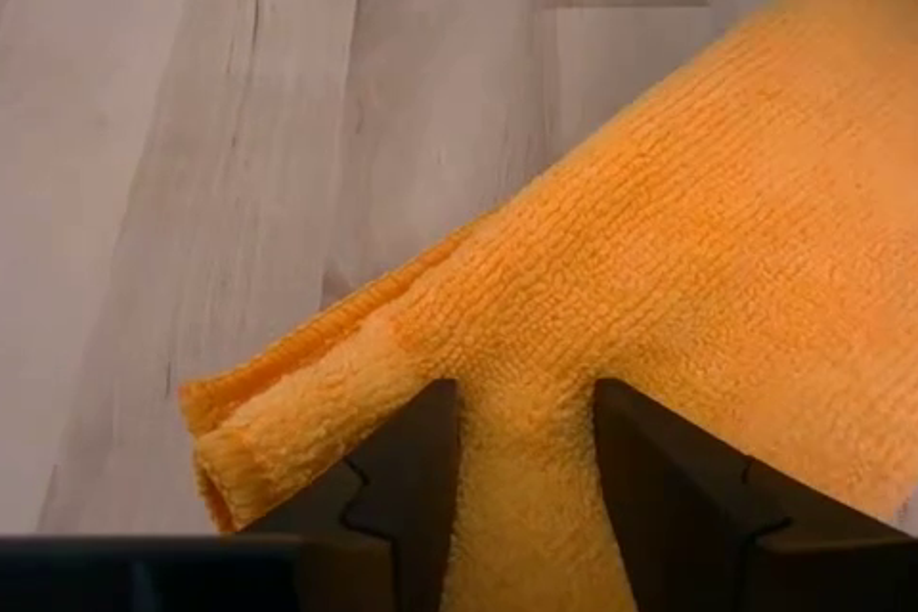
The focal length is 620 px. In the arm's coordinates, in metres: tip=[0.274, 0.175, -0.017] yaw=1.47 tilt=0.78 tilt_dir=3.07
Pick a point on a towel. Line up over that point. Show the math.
Towel: at (519, 452)
Where the gripper would land: (536, 404)
Offset right in the image ≈ -0.003 m
Offset up in the image ≈ -0.008 m
Image right, in the arm's axes = (cos(yaw), sin(yaw)) = (cos(1.47), sin(1.47)) = (0.101, 0.995)
Image up, in the arm's axes = (-sin(yaw), cos(yaw)) = (-0.995, 0.101)
Move = offset right × image right + offset up × image up = -0.003 × (0.101, 0.995) + (-0.008) × (-0.995, 0.101) = (0.008, -0.004) m
Target = tip + move = (0.274, 0.175) + (0.008, -0.004) = (0.282, 0.171) m
Length of the move = √(0.008² + (-0.004)²) = 0.009 m
Lined up already (within 0.02 m)? 0.009 < 0.02, so yes
